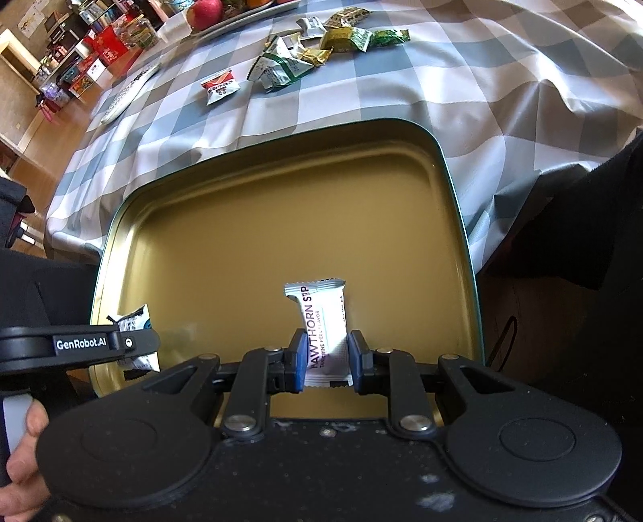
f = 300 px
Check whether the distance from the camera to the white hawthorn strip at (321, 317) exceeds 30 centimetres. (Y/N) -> N
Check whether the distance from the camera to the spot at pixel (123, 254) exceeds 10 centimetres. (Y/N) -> Y
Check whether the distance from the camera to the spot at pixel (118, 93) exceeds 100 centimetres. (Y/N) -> N
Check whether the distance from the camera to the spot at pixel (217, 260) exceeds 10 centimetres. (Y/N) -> Y
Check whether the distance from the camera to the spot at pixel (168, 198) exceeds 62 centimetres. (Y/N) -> N
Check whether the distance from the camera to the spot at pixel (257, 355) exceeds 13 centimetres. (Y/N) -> N
